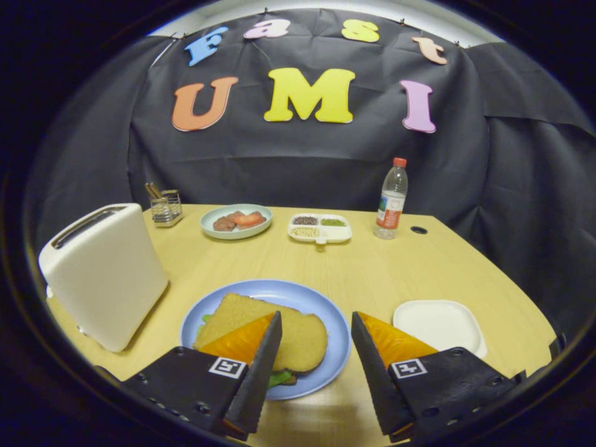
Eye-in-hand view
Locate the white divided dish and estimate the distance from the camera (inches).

(320, 228), 20.7 inches

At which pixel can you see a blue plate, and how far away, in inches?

(333, 322), 8.5 inches

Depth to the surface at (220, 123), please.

approx. 27.5 inches

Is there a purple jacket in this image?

no

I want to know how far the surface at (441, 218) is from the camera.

approx. 31.1 inches

